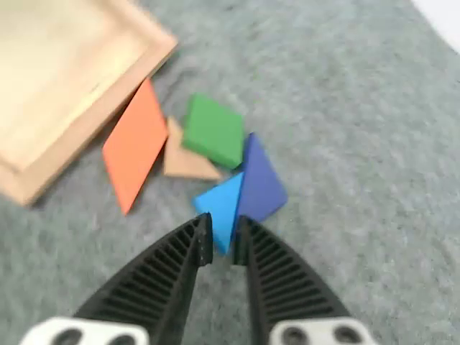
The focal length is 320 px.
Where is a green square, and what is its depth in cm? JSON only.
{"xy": [213, 132], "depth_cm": 18.3}
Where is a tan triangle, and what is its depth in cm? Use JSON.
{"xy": [185, 161], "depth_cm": 17.7}
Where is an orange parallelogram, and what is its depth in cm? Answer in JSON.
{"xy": [133, 144], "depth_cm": 16.5}
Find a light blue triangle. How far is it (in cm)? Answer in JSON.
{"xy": [221, 203], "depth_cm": 17.8}
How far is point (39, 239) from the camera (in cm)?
14.4
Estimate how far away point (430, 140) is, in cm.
29.6
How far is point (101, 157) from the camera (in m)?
0.17
